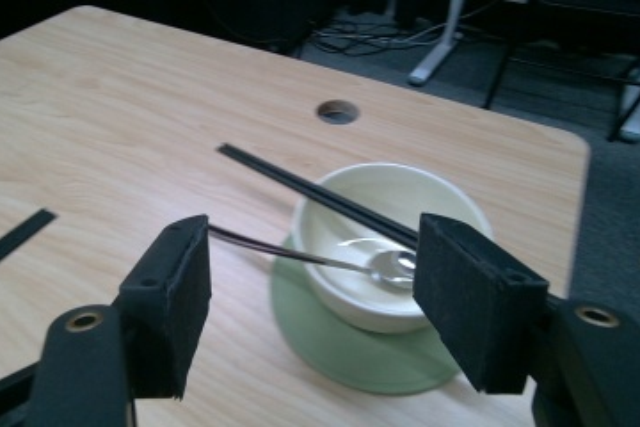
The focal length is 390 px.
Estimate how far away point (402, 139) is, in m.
0.409
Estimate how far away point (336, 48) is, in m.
1.822
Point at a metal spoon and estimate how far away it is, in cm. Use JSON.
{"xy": [390, 267], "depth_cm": 27.5}
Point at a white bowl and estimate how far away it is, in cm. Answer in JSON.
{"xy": [399, 191], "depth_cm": 28.7}
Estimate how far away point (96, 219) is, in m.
0.351
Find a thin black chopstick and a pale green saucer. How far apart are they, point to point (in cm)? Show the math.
Thin black chopstick: pixel (381, 225), depth ≈ 25.6 cm
Pale green saucer: pixel (384, 363), depth ≈ 25.3 cm
Offset across the image ≈ 9.1 cm
Depth offset = 25.6 - 25.3 = 0.3 cm
Straight-line distance = √(offset across the image² + depth offset²) = √(9.1² + 0.3²) = 9.1 cm
